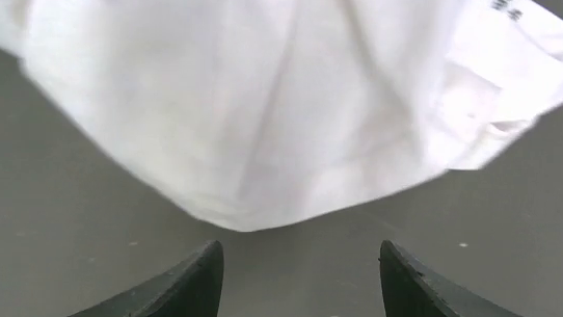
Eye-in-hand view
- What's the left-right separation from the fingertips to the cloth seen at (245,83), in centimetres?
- 2.6 cm left
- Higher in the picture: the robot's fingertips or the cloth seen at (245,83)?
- the cloth seen at (245,83)
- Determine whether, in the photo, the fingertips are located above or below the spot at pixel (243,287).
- above
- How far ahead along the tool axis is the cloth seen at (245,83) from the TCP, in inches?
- 3.0 in
